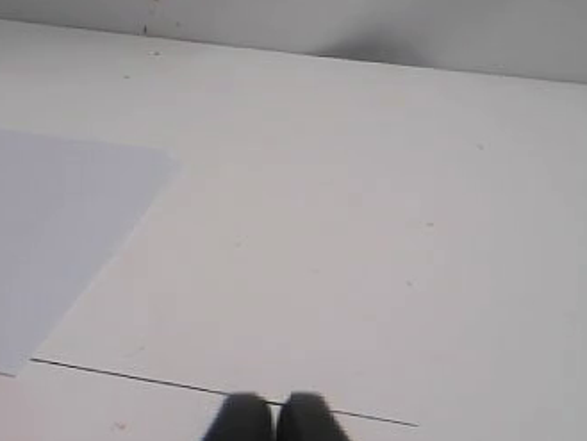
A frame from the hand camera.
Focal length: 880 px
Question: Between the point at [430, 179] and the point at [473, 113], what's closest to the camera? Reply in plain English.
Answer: Of the point at [430, 179] and the point at [473, 113], the one in front from the camera's view is the point at [430, 179].

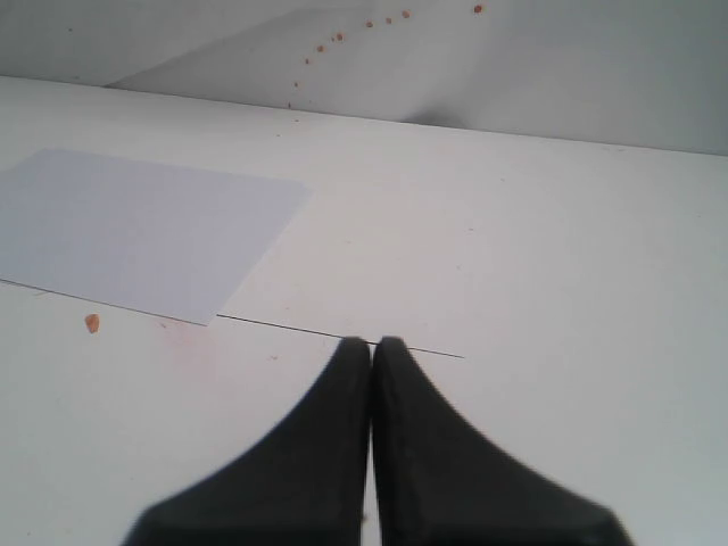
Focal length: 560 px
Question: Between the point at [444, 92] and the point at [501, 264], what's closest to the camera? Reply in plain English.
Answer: Of the point at [444, 92] and the point at [501, 264], the one in front from the camera's view is the point at [501, 264].

